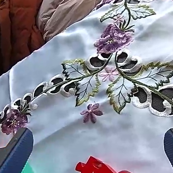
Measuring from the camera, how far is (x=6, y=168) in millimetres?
78

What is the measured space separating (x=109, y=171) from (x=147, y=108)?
81mm

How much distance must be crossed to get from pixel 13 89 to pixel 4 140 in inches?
3.93

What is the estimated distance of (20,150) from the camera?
3.80 inches

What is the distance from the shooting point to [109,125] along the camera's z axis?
0.21m

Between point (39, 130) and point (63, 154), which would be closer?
point (63, 154)

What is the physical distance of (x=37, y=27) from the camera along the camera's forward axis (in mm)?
534

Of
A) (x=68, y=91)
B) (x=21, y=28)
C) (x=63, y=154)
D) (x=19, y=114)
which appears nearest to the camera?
(x=63, y=154)

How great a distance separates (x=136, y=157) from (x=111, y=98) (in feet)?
0.26

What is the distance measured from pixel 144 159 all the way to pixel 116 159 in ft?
0.10

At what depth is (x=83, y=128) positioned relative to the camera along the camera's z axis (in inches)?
8.75

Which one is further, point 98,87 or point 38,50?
point 38,50

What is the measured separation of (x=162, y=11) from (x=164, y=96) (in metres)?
0.15

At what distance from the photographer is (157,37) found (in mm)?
238

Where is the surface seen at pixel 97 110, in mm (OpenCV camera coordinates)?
(14, 30, 225)

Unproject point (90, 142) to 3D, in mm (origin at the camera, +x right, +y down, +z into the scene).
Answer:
(5, 65, 209)

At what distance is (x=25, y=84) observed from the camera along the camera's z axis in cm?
32.3

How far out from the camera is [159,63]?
217mm

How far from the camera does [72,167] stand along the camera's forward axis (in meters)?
0.20

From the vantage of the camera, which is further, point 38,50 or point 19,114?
point 38,50

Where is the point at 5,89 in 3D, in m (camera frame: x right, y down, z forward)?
(-0.164, 0.008, 0.345)

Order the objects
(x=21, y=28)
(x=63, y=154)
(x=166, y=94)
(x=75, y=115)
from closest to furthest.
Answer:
(x=166, y=94) → (x=63, y=154) → (x=75, y=115) → (x=21, y=28)

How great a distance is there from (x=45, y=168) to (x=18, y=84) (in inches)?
6.93
